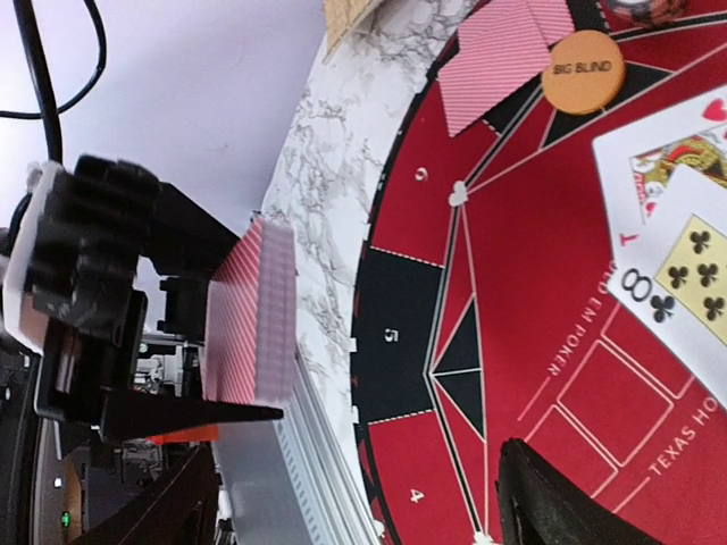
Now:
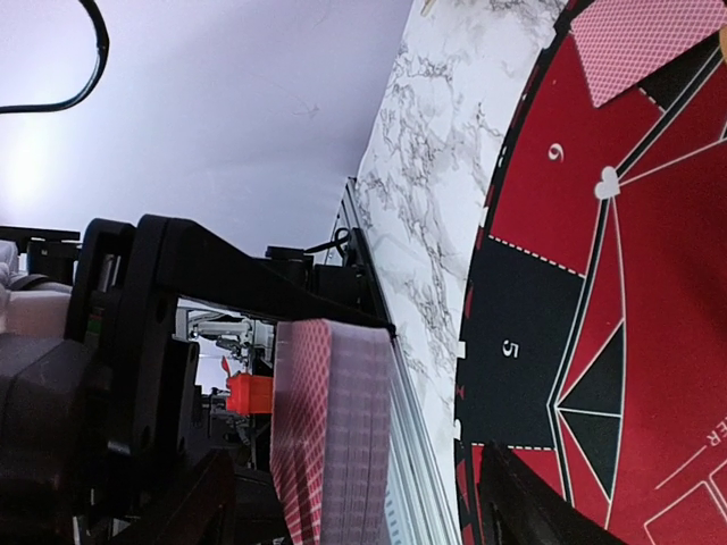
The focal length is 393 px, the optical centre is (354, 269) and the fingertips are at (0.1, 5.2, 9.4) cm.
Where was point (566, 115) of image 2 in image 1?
[429, 145]
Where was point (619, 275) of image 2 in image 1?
[469, 261]
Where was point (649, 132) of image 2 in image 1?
[489, 152]
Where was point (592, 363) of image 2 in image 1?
[454, 333]
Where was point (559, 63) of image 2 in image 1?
[427, 104]
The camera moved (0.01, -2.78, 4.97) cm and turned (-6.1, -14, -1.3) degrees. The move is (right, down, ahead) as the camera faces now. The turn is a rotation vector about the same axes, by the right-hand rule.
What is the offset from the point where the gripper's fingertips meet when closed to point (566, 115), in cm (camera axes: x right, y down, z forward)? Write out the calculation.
Match in image 1: (429, 145)
Lens distortion: too large to triangulate
Depth by eye ≈ 18.3 cm
Right of the camera ≈ 11.7 cm
Down from the camera ≈ -8.5 cm
Offset = (right, down, depth) - fingertips = (11.7, -8.5, 18.3) - (0.1, 5.2, 9.4) = (11.6, -13.7, 8.9) cm
Would closing now pinch that exact spot? no
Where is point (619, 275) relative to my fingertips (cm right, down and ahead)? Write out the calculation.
Match in image 1: (469, 261)
Lens distortion: large, but it mostly cancels out here
Corrected for the turn = (469, 261) rotated by (6.1, 14, 1.3) degrees = (586, 220)
Shift in y = 220 - 275 = -55 px
Pixels from centre = 220 - 269 = -49 px
Depth = (focal length · move down - pixels from centre · move ahead) / shift = (393 · (-2.78) - (-49) · 4.97) / (-55) = (-1092.54 - (-243.53)) / (-55) = -849.01 / (-55) = 15.4 cm
Right of the camera ≈ 12.3 cm
Down from the camera ≈ 0.3 cm
Offset = (right, down, depth) - fingertips = (12.3, 0.3, 15.4) - (0.1, 5.2, 9.4) = (12.2, -4.9, 6.0) cm
Would closing now pinch that exact spot? no
